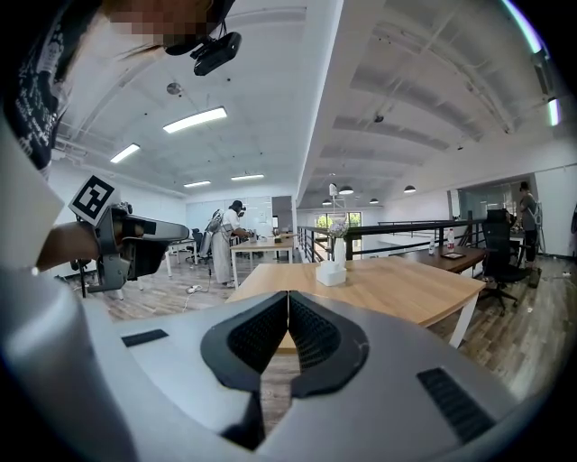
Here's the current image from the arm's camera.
- Quick sanity check: the holder at (331, 272) more than 4 ft out from the camera?
- no
- Quick sanity check: point (179, 193) more than 40 ft out from the camera?
- no
- Quick sanity check: point (349, 262) more than 1.7 ft out from the camera?
- yes
- Quick sanity check: point (398, 251) more than 2 ft out from the camera?
- yes
